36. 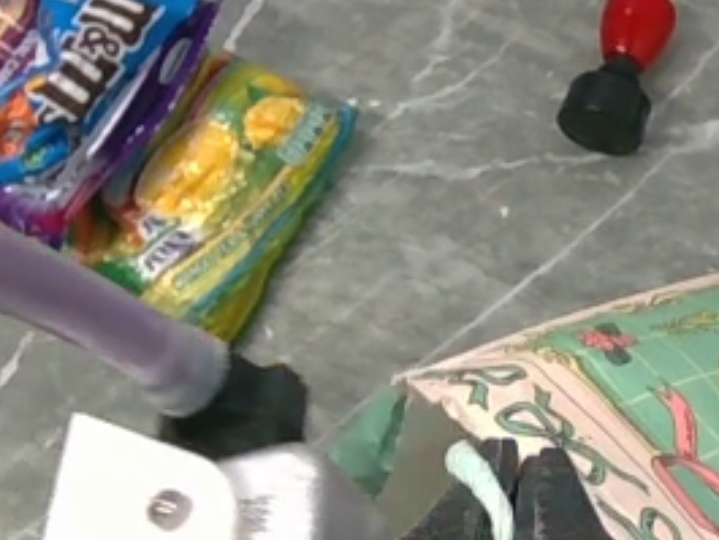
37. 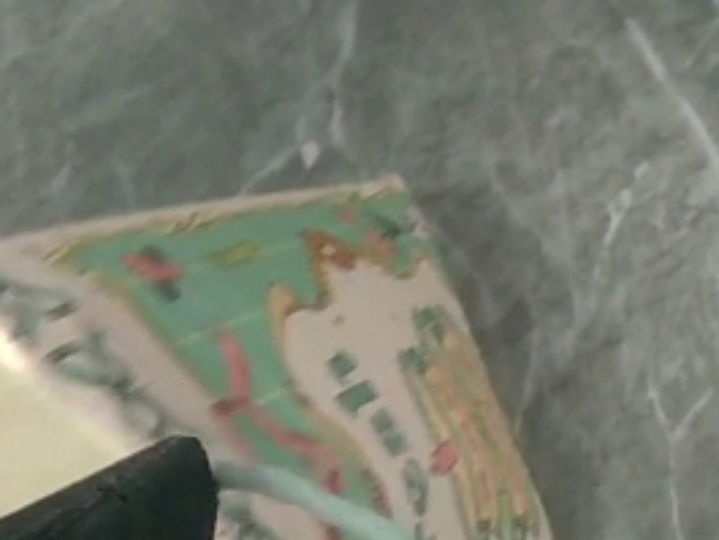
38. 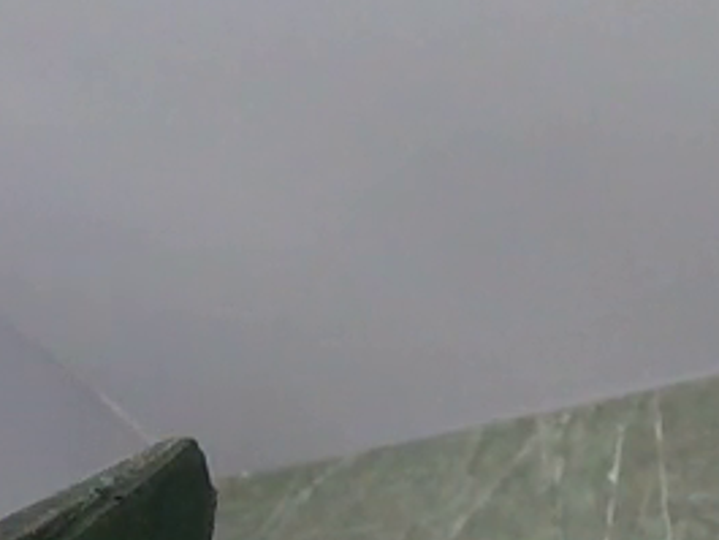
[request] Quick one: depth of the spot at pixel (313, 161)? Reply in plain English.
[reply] The depth is 0.874 m.
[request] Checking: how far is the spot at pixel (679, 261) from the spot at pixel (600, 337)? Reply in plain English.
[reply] Approximately 0.120 m.
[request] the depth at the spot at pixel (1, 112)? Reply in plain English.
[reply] About 0.929 m.
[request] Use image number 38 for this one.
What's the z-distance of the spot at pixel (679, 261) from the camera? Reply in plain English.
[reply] I'd say 0.840 m.
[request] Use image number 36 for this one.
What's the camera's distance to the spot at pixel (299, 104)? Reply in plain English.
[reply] 0.510 m or so.
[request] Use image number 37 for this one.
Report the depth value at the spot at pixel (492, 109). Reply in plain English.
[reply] I'd estimate 0.481 m.
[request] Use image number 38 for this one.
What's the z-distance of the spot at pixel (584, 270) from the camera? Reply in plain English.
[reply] That's 0.877 m.
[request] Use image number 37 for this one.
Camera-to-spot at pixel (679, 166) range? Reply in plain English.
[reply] Around 0.470 m.
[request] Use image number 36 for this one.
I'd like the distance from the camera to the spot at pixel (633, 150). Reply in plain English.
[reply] That's 0.495 m.
